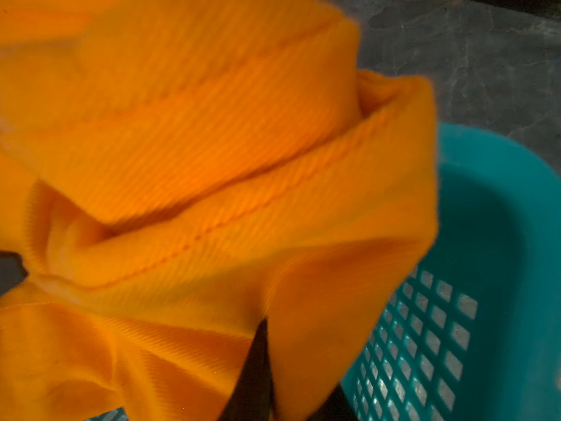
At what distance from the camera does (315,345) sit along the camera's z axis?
0.066m

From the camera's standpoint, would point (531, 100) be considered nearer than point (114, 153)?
No

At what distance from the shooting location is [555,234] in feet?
0.204

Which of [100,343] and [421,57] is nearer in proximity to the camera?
[100,343]

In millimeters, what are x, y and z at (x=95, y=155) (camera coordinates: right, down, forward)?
(-40, -11, 51)

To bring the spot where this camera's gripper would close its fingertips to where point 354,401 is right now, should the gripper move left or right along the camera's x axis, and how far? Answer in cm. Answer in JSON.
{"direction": "right", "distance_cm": 5.0}

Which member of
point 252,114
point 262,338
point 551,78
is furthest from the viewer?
point 551,78

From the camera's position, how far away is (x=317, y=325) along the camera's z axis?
0.068 m

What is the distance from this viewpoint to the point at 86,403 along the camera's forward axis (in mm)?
130

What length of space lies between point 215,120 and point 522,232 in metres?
0.086

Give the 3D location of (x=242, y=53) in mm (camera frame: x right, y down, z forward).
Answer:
(-8, -29, 47)

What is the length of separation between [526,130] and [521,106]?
15 mm

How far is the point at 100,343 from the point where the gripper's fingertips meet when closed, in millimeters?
102

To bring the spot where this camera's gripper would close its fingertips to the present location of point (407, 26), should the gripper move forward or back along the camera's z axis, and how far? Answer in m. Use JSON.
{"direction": "forward", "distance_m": 0.079}

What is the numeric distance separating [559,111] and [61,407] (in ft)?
1.108

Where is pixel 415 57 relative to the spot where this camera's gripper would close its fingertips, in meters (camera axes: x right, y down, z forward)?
(0.094, -0.155, 0.077)

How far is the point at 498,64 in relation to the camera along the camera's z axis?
0.520 feet

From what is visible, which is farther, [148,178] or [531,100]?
[531,100]

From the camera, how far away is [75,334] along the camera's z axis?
123mm

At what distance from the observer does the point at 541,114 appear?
0.152 metres

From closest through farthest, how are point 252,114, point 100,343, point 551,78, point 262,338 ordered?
point 252,114
point 262,338
point 100,343
point 551,78

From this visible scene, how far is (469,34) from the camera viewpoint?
0.163 metres

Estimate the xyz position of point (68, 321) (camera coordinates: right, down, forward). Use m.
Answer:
(-0.109, 0.053, 0.123)

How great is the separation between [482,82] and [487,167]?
0.141m

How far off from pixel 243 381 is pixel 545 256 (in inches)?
3.39

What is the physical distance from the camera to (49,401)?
12.8cm

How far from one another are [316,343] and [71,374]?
0.141 meters
